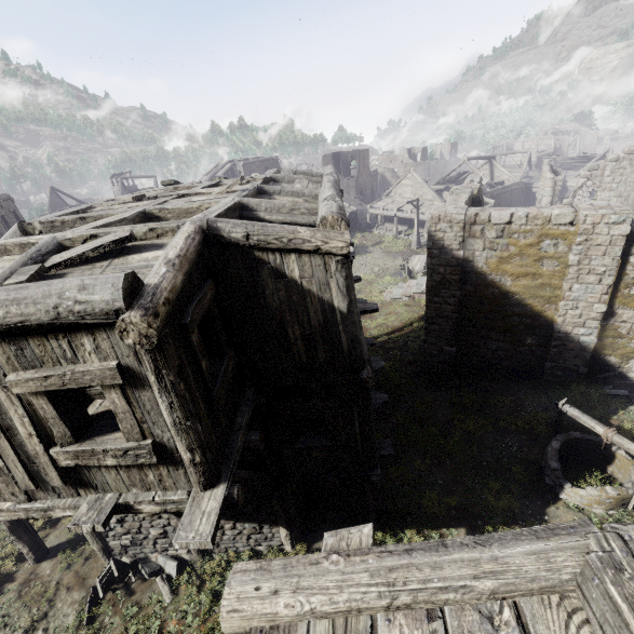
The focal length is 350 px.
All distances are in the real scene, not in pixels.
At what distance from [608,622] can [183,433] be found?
4.09 meters

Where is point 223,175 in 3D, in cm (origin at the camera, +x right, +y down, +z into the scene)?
(-1309, -1985, 4917)

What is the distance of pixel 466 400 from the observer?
13.8 metres

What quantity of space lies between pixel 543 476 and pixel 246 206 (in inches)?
418

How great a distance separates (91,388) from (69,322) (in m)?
3.88

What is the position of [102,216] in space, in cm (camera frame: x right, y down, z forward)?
(-477, -224, 784)

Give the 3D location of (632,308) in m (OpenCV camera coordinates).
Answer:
(10.73, -0.30, 11.52)

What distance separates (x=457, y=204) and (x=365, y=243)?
24279 mm

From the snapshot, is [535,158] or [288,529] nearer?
[288,529]

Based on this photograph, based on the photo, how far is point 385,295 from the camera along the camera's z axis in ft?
83.8

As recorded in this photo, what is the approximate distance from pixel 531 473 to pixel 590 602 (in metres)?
9.72

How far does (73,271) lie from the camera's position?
498 centimetres

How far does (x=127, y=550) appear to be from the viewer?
9.04 metres

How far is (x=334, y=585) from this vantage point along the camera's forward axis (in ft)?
7.22

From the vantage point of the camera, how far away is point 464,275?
1356cm

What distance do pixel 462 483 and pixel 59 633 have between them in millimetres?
10667

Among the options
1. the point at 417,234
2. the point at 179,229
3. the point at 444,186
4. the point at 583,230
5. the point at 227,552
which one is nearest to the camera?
the point at 179,229

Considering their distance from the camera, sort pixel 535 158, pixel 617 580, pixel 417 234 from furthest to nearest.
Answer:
pixel 535 158 → pixel 417 234 → pixel 617 580

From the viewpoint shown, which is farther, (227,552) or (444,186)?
(444,186)

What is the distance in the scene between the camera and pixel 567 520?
825 centimetres

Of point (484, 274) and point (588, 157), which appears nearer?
point (484, 274)

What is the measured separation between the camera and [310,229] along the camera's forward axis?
565 centimetres

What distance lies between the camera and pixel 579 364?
504 inches
